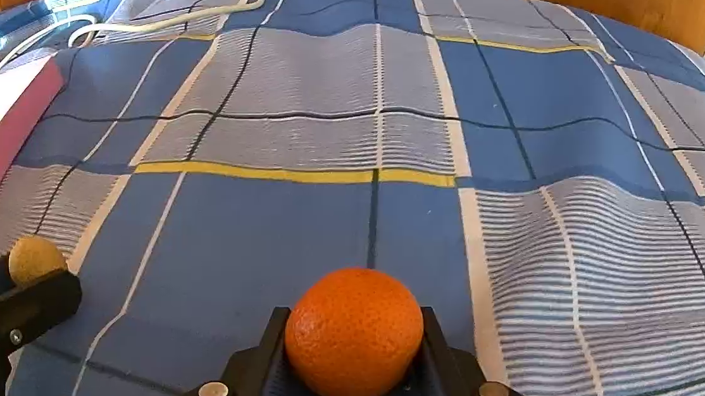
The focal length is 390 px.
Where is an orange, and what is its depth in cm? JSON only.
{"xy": [354, 336], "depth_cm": 9.2}
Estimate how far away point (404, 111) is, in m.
0.205
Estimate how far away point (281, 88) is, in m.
0.226
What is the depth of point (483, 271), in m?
0.136
